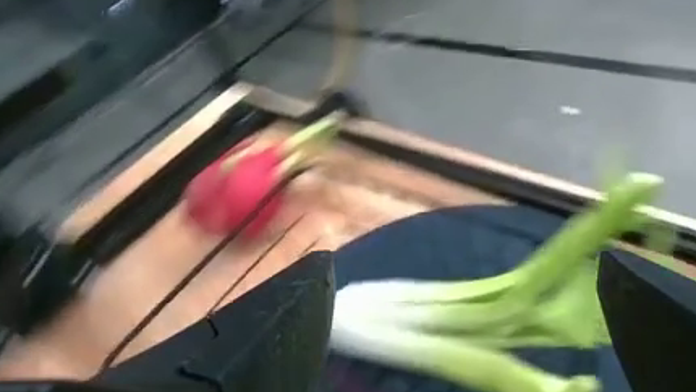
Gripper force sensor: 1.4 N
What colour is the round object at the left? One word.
Red

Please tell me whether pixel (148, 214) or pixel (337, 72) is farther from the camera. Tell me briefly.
I think pixel (337, 72).

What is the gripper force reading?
1.4 N

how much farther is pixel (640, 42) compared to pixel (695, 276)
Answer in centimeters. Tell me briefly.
The gap is 154.0cm.

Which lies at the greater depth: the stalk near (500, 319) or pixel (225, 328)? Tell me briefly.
Probably the stalk near (500, 319).

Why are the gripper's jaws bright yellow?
They aren't yellow; they're black.

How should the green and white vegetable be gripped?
Close the jaws gently around its thick part so the stalks don't get crushed or snapped.

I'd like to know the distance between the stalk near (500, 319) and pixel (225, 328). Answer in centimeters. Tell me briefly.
roughly 35.2cm

